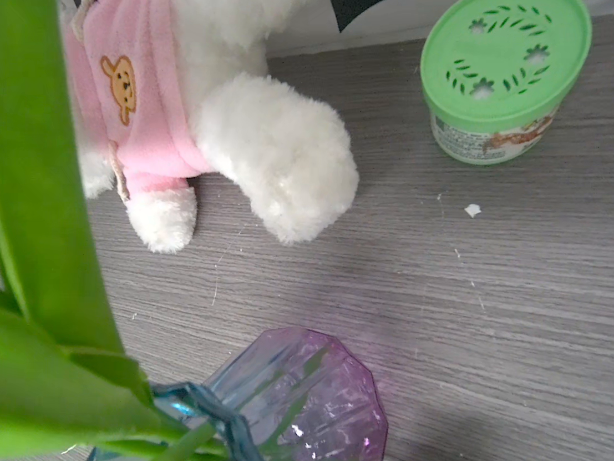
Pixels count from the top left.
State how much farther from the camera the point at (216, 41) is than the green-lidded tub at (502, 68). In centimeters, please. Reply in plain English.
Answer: Around 2.9 centimetres deeper.
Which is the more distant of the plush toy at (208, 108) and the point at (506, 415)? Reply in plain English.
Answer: I think the plush toy at (208, 108).
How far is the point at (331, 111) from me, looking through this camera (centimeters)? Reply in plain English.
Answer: Somewhere near 19.8 centimetres.
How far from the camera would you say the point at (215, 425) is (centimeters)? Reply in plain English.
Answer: About 9.6 centimetres.
